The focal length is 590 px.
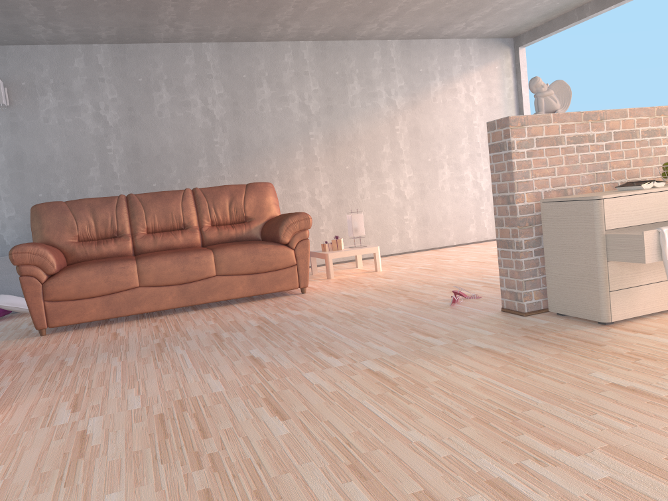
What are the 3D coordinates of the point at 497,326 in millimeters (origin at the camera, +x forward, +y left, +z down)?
(2992, -830, 385)

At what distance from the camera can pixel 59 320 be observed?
412 centimetres

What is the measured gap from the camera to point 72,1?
4.58m

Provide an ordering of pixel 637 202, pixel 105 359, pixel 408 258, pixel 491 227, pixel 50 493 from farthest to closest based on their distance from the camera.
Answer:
pixel 491 227 > pixel 408 258 > pixel 105 359 > pixel 637 202 > pixel 50 493

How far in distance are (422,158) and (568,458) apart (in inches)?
224

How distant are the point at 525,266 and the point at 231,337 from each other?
5.53 ft

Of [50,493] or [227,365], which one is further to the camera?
[227,365]

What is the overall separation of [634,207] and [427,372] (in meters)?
1.31

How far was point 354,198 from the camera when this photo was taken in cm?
670

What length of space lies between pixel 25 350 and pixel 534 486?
331 centimetres

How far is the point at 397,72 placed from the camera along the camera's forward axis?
268 inches

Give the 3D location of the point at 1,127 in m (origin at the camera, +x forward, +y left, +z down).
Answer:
(5.48, 3.10, -1.15)

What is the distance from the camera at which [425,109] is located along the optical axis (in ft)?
22.8

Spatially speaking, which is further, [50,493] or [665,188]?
[665,188]

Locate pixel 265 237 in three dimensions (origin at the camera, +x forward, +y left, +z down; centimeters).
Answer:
(508, 60, -11)

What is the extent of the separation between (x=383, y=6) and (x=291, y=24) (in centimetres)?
91

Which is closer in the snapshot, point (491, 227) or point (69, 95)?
point (69, 95)

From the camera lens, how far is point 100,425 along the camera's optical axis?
2.16m

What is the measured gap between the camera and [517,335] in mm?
2771

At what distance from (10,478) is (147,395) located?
72 centimetres

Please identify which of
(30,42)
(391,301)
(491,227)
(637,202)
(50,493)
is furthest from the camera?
(491,227)

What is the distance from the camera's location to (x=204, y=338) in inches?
136

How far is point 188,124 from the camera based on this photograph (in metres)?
6.04
